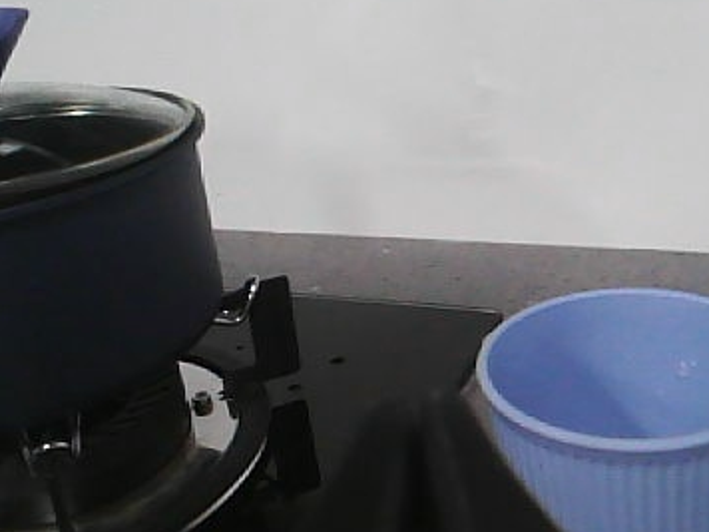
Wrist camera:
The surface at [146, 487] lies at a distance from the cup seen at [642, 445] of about 231 mm.
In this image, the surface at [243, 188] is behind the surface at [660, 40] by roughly 144 mm.
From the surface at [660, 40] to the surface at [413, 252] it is 196 mm.
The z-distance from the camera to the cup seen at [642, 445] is 221 mm.
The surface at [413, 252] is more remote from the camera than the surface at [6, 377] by 276 mm.
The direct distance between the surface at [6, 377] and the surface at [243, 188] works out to 348 mm.
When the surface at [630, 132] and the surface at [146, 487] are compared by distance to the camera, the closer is the surface at [146, 487].
